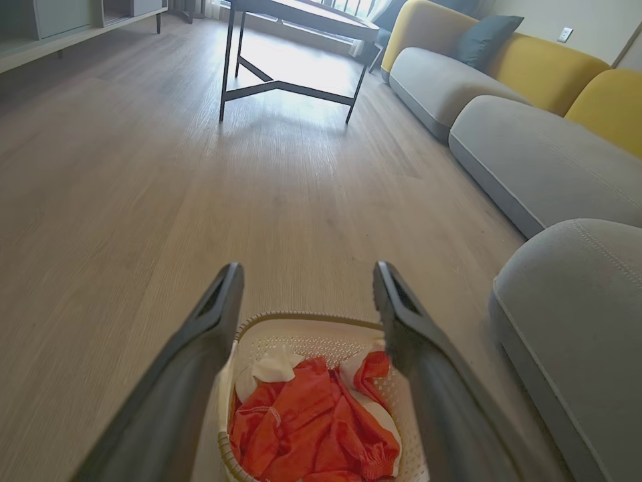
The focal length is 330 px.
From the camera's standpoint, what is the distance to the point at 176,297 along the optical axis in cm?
66.2

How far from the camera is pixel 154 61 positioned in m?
1.653

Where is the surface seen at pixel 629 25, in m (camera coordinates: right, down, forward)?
(1.680, -1.169, 1.657)

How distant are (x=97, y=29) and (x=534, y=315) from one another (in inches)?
70.33

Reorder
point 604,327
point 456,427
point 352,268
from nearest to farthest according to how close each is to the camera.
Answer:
point 456,427 < point 604,327 < point 352,268

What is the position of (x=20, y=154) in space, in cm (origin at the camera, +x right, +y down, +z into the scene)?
(-83.0, -23.7, 85.8)

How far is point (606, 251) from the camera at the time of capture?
0.550 metres

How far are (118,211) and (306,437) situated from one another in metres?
0.687

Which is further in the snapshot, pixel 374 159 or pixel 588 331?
pixel 374 159

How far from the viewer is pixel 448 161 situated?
1676 mm

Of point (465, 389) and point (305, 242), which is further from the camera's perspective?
point (305, 242)

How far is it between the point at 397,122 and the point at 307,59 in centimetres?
119.5

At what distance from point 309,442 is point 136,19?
2.005 metres

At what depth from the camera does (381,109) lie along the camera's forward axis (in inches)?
81.77

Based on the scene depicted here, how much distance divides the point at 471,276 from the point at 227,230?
0.712 m

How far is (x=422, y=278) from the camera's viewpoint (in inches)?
35.61

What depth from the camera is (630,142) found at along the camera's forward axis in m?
1.341

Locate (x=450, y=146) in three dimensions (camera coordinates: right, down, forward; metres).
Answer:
(0.673, -0.497, 1.694)

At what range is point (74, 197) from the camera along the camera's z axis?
794 millimetres

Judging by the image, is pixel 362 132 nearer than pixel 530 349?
No

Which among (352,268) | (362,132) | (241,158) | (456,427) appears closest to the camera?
(456,427)

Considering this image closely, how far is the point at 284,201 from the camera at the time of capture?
3.326ft

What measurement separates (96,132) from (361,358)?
42.84 inches
